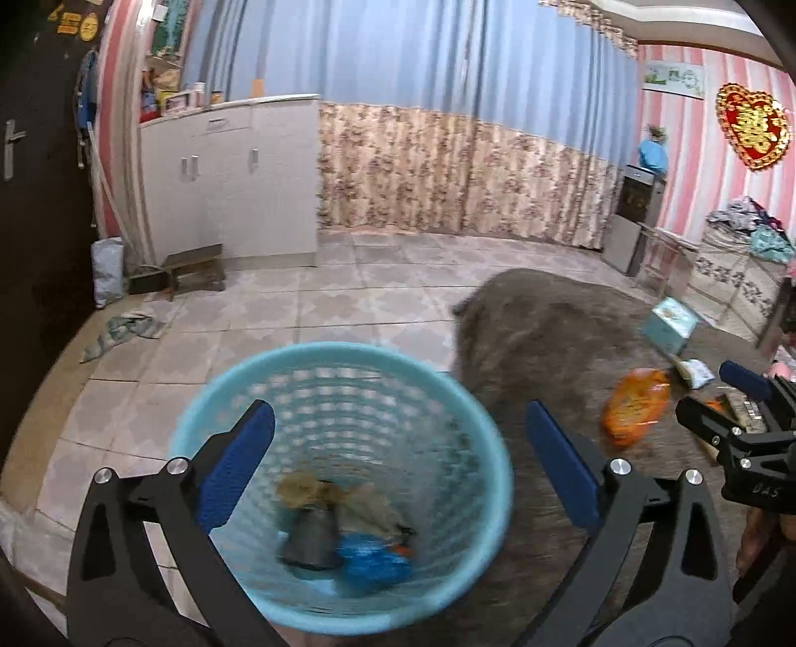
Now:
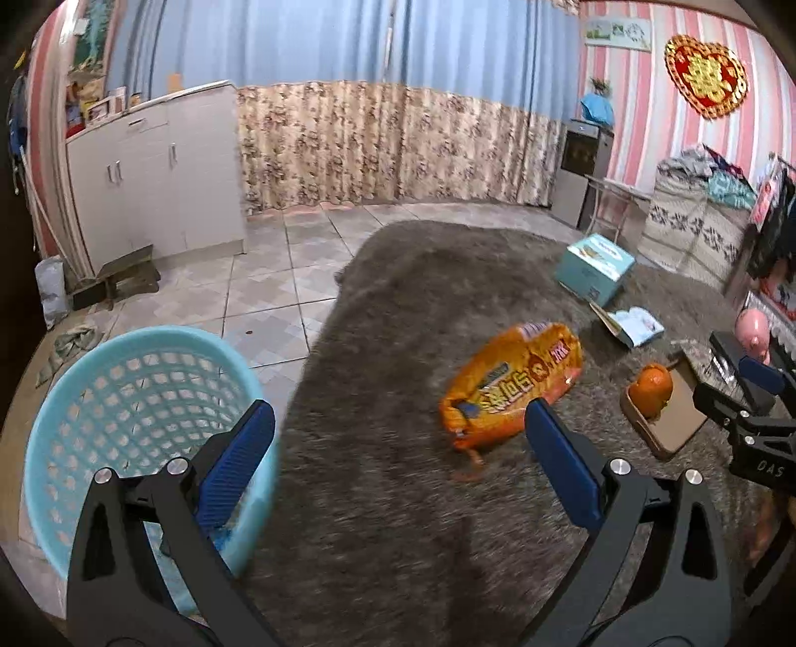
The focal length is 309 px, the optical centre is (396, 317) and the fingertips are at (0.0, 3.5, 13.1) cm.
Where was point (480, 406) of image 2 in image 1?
[615, 421]
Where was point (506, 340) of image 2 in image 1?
[627, 378]
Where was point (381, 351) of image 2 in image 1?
[551, 381]
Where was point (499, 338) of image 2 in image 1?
[623, 376]
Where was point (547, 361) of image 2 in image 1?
[649, 394]
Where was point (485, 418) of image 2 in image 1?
[618, 430]
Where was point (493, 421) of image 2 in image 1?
[622, 433]
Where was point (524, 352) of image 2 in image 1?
[636, 386]
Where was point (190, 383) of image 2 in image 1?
[356, 397]
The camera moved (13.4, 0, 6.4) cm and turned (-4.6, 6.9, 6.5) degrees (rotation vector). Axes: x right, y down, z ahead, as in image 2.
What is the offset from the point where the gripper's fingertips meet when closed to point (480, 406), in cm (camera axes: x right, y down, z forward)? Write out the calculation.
In image 1: (615, 421)
Lens distortion: too large to triangulate
Depth by eye ≈ 18.0 cm
Right of the camera ≈ 5.2 cm
Down from the camera ≈ 5.5 cm
From the fingertips = (right, down, depth) − fingertips = (5.2, 5.5, 18.0) − (0.0, 3.5, 13.1) = (5.2, 2.0, 4.9) cm
Is that point where the fingertips would close? no
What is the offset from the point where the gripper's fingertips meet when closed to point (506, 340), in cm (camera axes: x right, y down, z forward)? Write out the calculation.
In image 1: (627, 378)
Lens distortion: too large to triangulate
Depth by eye ≈ 20.8 cm
Right of the camera ≈ 7.7 cm
Down from the camera ≈ 1.6 cm
From the fingertips = (right, down, depth) − fingertips = (7.7, 1.6, 20.8) − (0.0, 3.5, 13.1) = (7.7, -1.9, 7.7) cm
Is that point where the fingertips would close? no
